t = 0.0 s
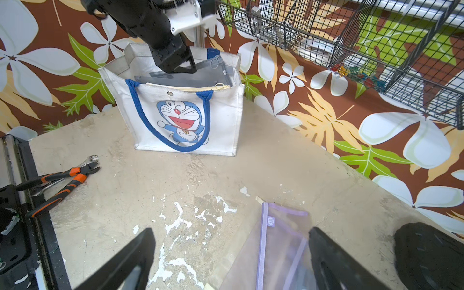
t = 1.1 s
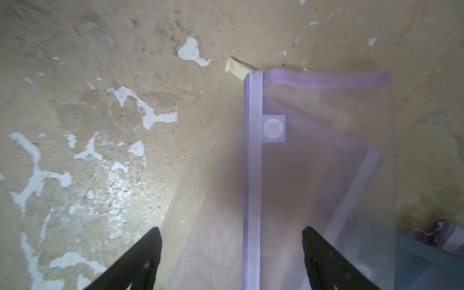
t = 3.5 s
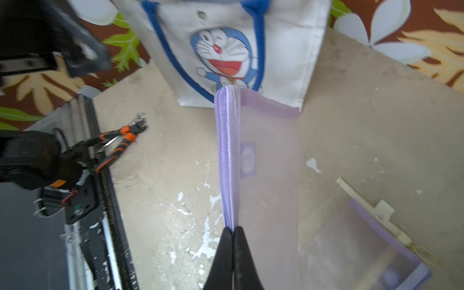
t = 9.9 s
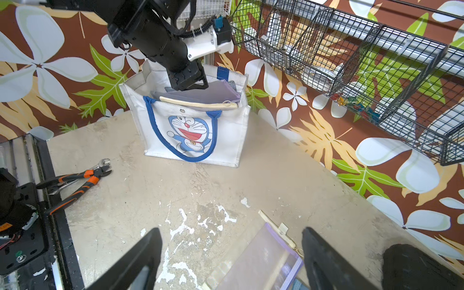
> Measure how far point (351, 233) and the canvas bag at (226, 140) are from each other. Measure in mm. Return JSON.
{"answer_mm": 434}
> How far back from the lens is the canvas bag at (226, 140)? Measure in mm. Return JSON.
{"answer_mm": 475}
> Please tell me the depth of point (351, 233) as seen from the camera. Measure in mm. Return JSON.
{"answer_mm": 464}
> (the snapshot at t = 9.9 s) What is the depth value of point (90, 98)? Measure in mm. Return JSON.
{"answer_mm": 597}
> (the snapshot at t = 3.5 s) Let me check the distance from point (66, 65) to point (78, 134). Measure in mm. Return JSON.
{"answer_mm": 422}
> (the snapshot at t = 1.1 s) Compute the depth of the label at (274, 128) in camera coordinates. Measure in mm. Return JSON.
{"answer_mm": 147}
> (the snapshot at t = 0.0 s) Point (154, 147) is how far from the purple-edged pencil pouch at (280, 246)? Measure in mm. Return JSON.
{"answer_mm": 432}
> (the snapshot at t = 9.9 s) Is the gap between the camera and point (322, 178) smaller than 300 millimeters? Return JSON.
{"answer": false}
